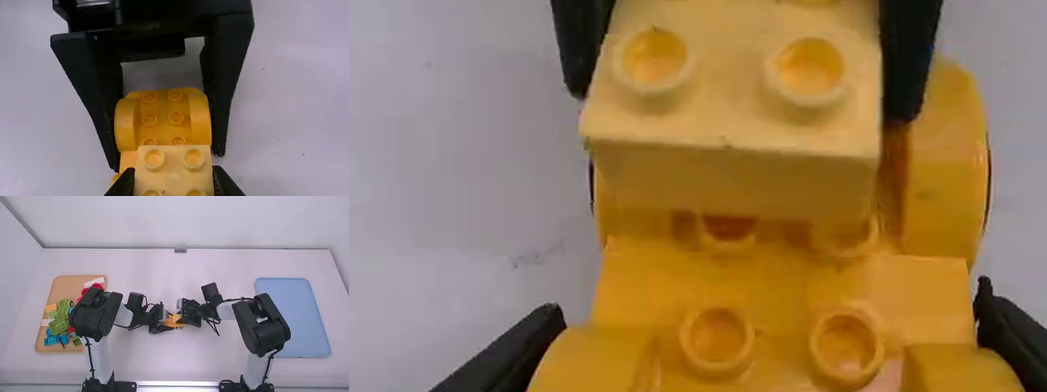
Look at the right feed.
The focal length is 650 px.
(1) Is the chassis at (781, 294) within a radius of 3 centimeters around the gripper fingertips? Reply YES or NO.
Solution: YES.
